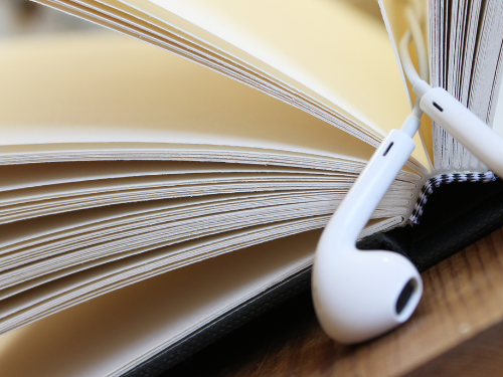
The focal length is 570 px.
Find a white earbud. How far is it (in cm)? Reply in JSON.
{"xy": [364, 273], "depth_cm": 9.2}
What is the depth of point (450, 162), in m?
0.120
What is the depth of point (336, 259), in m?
0.096
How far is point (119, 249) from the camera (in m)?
0.115
